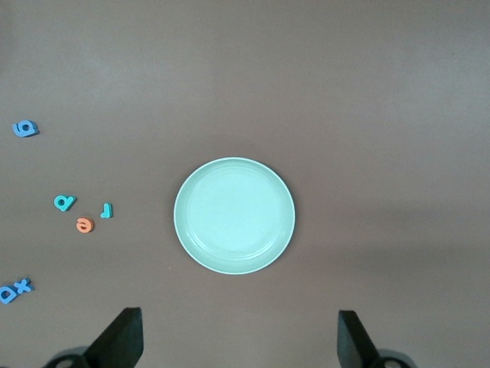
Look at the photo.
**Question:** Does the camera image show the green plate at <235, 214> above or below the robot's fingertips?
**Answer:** above

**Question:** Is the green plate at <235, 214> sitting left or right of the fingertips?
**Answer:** left

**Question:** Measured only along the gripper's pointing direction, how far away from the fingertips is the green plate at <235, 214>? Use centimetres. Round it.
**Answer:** 41

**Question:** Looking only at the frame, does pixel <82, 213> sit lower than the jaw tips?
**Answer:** no

